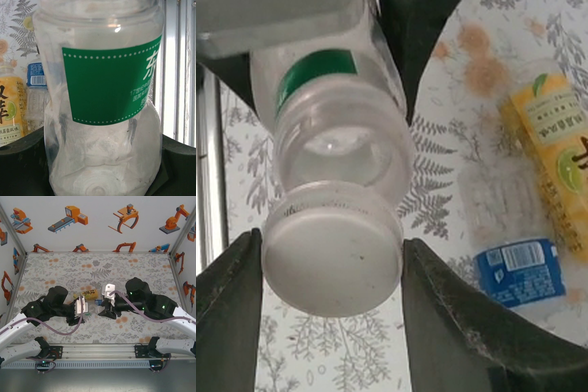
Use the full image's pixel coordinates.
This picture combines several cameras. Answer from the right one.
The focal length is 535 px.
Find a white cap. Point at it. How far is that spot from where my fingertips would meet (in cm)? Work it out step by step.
Where the fingertips would meet: at (334, 248), depth ≈ 14.9 cm
White cap: at (328, 247), depth ≈ 14.1 cm
Forward = object depth − fingertip depth = 14.1 − 14.9 = -0.8 cm
Right of the fingertips ≈ -0.2 cm
Down from the fingertips ≈ -0.1 cm
Total distance = √(forward² + right² + down²) = √((-0.8)² + (-0.2)² + (-0.1)²) = 0.8 cm
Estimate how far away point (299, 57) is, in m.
0.192
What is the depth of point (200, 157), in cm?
47.9
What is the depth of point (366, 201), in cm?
14.4
